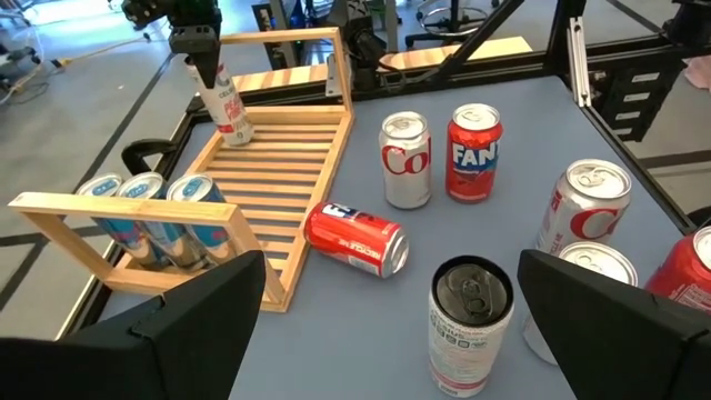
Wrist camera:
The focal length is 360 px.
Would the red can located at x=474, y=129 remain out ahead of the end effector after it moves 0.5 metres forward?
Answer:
No
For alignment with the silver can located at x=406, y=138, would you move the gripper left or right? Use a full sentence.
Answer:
Compared with the jaws, the silver can located at x=406, y=138 is off to the right.
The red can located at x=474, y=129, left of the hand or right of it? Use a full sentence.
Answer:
To bring the tool in line with the red can located at x=474, y=129, nudge it right.
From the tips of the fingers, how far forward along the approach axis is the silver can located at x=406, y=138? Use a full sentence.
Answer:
The fingertips would draw even with the silver can located at x=406, y=138 after a forward move of 0.322 metres.
